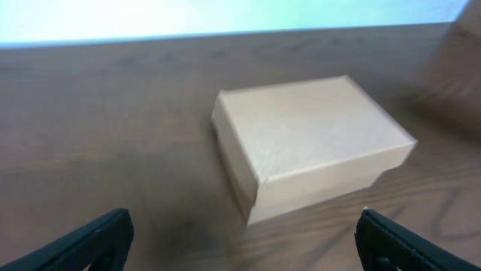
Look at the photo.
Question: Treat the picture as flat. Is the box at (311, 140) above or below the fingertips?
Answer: above

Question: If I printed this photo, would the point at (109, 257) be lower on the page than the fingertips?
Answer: yes

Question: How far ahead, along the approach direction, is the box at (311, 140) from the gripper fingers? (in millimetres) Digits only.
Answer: 161

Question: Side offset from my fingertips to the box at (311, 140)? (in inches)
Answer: right by 2.9

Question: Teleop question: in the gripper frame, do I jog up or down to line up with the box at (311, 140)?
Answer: down

